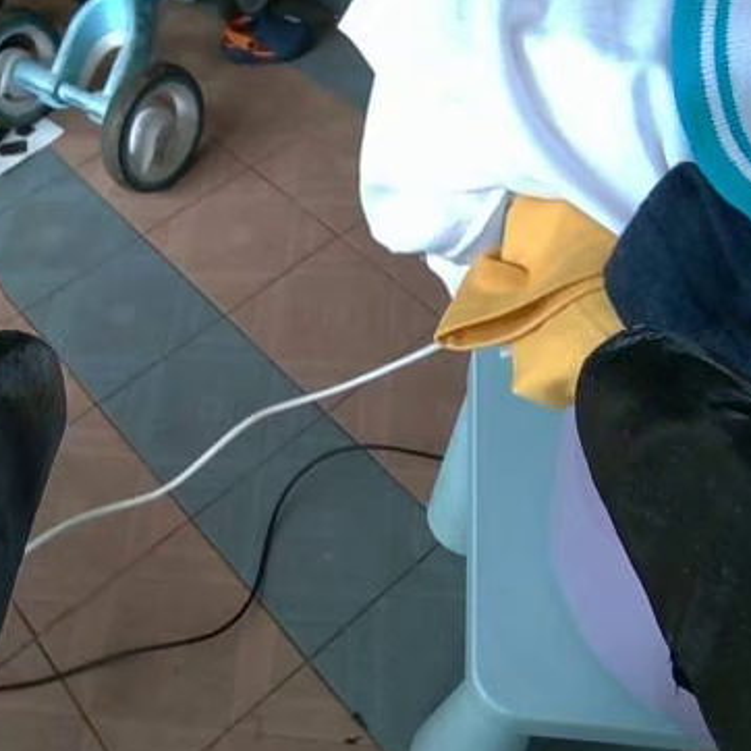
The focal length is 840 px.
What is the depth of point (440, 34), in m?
0.334
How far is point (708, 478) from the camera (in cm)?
7.3
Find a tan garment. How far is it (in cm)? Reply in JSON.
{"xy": [538, 297], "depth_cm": 25.6}
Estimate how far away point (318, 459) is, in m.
0.901
